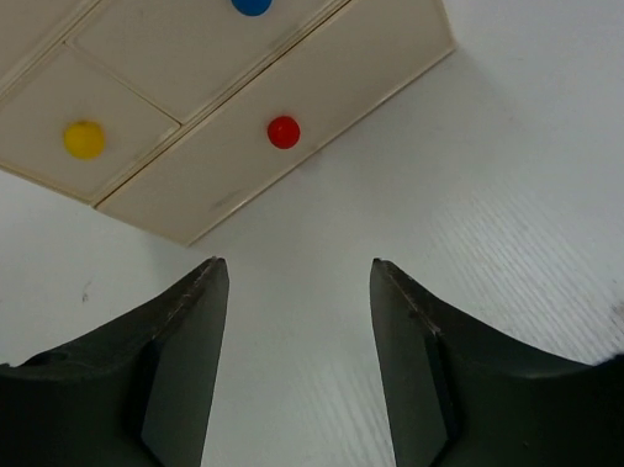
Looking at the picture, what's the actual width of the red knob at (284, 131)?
1.8 cm
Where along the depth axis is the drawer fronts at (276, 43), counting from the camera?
23.5 cm
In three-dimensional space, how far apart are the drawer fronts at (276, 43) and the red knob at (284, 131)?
5.4 cm
